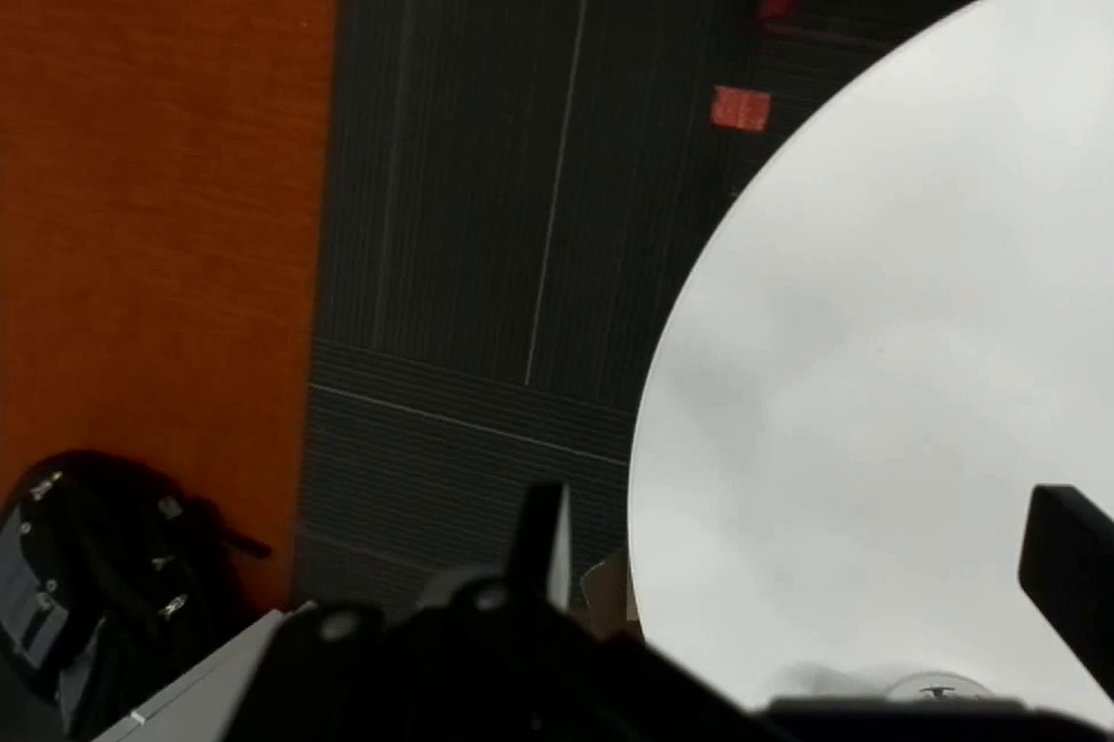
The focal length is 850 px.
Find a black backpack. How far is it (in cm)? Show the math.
Pixel: (111, 604)
Edge pixels: (5, 652), (198, 499)
Apparent span = √((198 - 5)² + (652 - 499)²) = 246 px
Actual span ≈ 38.7 cm
Depth = focal length · actual span / apparent span = 850 · 38.7 / 246 = 133.7 cm
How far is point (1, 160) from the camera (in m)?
1.360
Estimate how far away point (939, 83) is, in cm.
40.9
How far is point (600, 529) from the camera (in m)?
1.278
